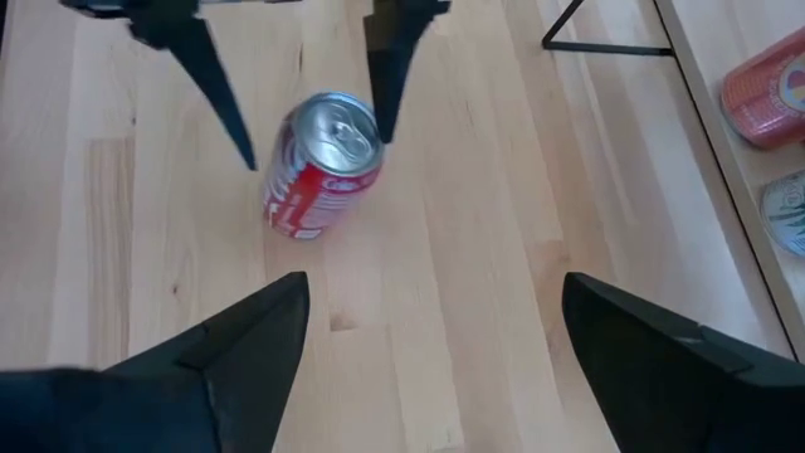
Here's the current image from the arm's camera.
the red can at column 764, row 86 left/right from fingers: 0.22 meters to the right
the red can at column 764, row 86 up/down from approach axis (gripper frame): 0.05 meters up
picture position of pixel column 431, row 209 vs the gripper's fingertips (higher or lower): higher
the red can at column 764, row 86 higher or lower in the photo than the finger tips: higher
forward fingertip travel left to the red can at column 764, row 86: 0.18 meters
